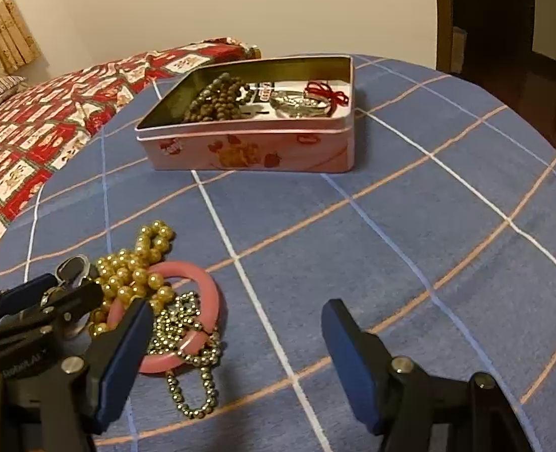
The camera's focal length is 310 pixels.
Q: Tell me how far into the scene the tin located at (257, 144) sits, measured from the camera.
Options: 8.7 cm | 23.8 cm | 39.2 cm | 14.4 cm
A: 23.8 cm
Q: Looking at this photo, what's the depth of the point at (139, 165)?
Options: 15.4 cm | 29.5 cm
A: 29.5 cm
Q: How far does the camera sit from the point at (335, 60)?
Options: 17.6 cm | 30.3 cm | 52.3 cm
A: 30.3 cm
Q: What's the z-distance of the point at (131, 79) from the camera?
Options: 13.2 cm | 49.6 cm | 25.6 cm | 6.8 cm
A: 49.6 cm
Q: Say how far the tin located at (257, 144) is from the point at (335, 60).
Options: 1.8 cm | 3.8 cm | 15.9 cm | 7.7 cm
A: 15.9 cm
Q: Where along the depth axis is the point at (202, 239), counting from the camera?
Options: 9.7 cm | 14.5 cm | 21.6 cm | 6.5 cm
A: 21.6 cm
